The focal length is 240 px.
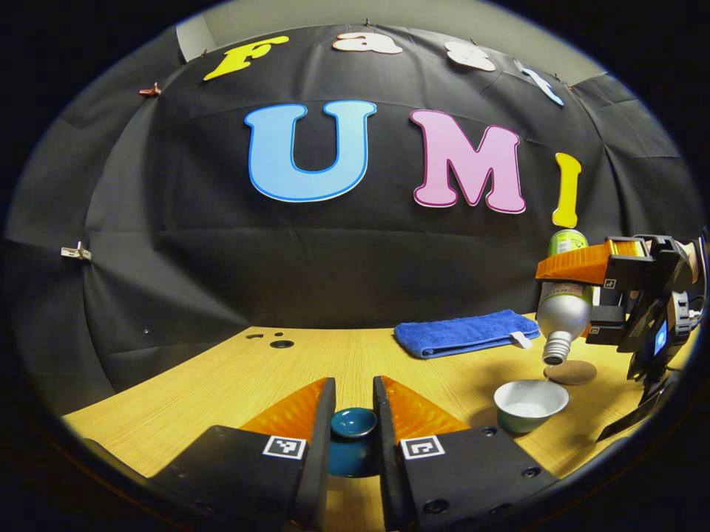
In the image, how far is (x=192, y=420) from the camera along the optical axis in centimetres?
16.3

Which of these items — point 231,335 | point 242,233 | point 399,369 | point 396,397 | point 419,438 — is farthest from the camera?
point 231,335

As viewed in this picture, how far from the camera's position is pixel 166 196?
1.545ft

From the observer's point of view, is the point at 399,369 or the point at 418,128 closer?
the point at 399,369

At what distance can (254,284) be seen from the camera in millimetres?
571

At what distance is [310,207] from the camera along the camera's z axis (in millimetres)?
529

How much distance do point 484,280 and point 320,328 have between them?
1.629 ft

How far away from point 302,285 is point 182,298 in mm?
343

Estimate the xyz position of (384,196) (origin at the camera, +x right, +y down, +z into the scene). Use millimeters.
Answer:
(69, -187, 537)

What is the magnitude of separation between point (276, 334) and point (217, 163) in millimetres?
526

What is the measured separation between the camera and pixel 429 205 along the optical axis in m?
0.55

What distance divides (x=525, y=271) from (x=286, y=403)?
0.79 meters

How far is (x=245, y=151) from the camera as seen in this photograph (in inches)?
18.63

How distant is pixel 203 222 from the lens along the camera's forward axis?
1.664 ft

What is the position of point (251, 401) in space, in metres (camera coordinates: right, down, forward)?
(-0.134, 0.199, 0.238)

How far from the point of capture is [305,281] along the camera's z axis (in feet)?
1.91

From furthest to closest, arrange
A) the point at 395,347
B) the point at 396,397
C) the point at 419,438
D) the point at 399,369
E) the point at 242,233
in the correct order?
the point at 242,233
the point at 395,347
the point at 399,369
the point at 396,397
the point at 419,438

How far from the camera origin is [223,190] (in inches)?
19.40

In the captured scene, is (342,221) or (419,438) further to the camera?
(342,221)

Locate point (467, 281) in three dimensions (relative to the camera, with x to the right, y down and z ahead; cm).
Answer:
(31.5, 4.7, 61.2)

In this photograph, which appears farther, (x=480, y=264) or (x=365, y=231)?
(x=480, y=264)

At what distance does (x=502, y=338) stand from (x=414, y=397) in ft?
1.42

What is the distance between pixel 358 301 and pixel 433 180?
398mm
